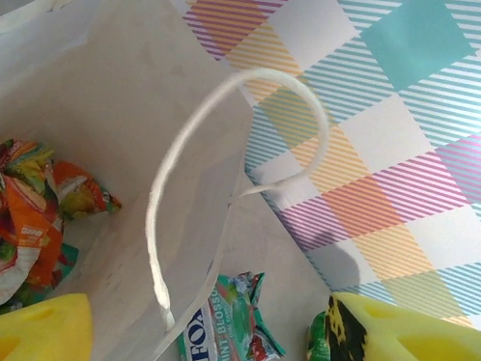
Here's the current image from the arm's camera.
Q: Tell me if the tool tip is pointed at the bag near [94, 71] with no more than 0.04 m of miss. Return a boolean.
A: False
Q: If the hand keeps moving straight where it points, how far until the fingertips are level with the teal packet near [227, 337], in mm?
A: 236 mm.
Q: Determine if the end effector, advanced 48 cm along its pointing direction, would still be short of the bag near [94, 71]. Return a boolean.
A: False
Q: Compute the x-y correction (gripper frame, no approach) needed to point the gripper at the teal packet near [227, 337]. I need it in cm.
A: Right: 2.6 cm / down: 29.0 cm.
